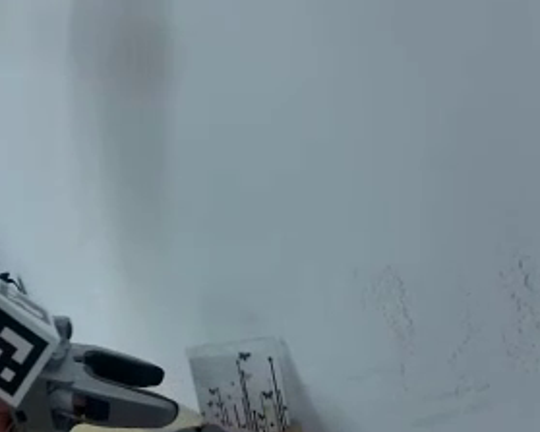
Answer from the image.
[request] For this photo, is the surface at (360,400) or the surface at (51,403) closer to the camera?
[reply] The surface at (51,403)
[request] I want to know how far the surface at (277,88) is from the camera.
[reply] 21.4 centimeters
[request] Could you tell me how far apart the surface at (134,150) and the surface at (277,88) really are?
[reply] 19.3 centimeters
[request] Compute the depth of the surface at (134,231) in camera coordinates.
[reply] 35.6 centimeters
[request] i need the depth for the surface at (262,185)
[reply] 23.9 centimeters
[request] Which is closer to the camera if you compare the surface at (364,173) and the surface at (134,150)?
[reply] The surface at (364,173)
